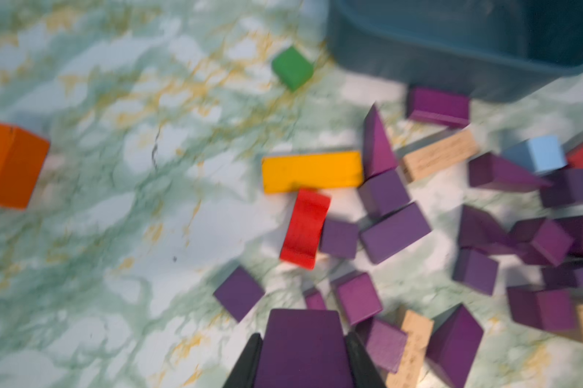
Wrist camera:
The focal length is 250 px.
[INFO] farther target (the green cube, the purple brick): green cube
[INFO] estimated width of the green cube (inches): 1.4
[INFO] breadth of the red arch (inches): 1.1
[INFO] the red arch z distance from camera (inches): 8.4
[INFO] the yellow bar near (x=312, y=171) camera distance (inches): 8.7
